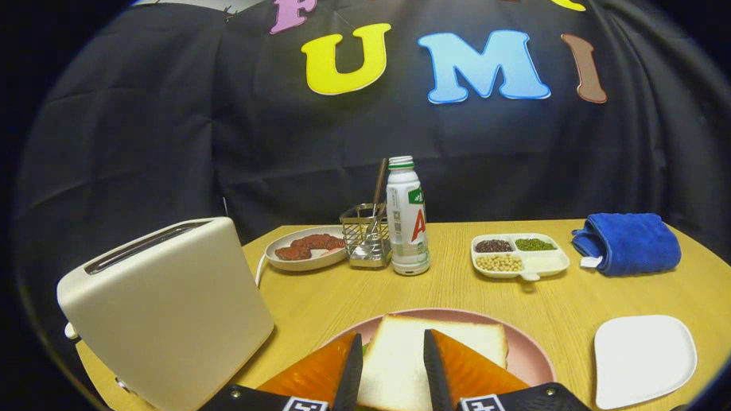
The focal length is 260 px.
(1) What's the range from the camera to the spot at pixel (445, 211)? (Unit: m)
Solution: 0.709
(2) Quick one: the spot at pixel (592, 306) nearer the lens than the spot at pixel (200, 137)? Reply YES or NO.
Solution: YES
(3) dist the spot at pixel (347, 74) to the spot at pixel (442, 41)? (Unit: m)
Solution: 0.324
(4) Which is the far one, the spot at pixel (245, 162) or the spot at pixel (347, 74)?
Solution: spot at pixel (245, 162)
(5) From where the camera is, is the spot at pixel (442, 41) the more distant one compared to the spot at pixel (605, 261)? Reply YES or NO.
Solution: YES
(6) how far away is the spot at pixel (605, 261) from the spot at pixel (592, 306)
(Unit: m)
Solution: 0.100
